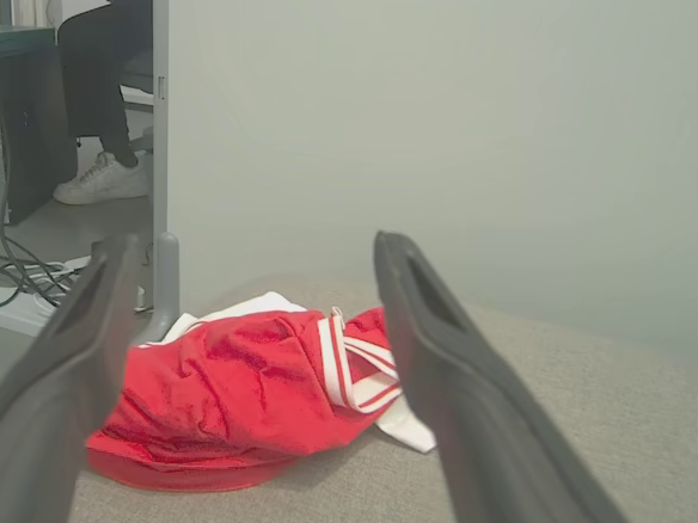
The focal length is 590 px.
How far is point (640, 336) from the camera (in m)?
0.765
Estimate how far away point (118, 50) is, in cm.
171.4
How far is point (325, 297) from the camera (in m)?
0.578
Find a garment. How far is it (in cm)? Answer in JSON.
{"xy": [244, 392], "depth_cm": 34.8}
